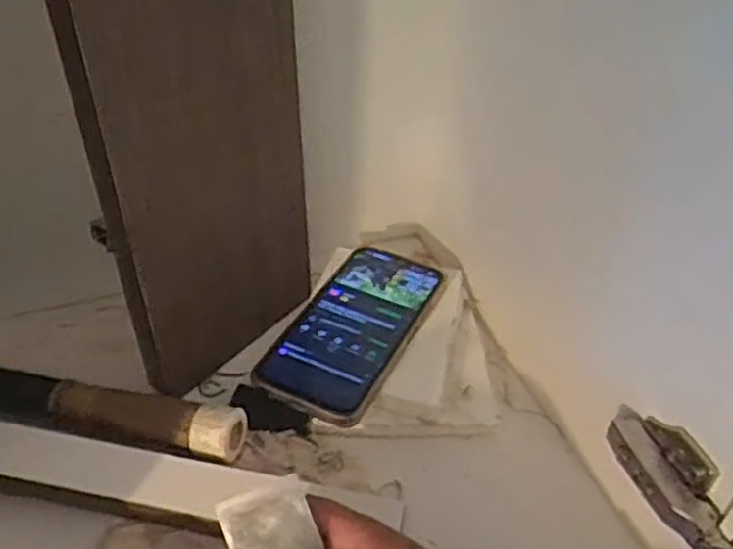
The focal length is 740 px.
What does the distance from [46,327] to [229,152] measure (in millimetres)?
222

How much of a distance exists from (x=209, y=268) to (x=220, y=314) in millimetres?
38

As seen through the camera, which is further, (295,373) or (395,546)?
(295,373)

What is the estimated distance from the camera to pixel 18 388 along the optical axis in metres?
0.50

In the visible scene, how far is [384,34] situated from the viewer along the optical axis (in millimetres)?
614

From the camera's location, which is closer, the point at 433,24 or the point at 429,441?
the point at 429,441

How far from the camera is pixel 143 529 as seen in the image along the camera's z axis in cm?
42.4

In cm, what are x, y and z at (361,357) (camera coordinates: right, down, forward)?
(-0.4, 5.7, 50.2)

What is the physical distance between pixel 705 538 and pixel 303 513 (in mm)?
196

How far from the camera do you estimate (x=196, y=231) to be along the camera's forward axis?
1.553ft

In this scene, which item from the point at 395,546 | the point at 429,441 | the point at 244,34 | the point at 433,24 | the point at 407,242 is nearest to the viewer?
the point at 395,546

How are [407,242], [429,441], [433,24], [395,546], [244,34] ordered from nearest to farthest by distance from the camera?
[395,546] → [244,34] → [429,441] → [433,24] → [407,242]

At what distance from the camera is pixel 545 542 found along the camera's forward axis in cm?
48.8

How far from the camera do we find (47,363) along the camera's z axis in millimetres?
537

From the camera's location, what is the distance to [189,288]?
1.584 ft

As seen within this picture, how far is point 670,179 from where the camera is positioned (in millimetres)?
399

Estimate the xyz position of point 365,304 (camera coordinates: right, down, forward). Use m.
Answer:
(-0.001, 0.022, 0.543)

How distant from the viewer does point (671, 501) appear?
37.4cm

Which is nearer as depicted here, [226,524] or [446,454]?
[226,524]

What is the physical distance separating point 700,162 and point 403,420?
0.24m

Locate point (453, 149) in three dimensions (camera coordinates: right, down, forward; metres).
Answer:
(0.070, -0.101, 0.596)

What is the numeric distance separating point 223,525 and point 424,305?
0.784 feet

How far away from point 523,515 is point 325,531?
0.602 ft
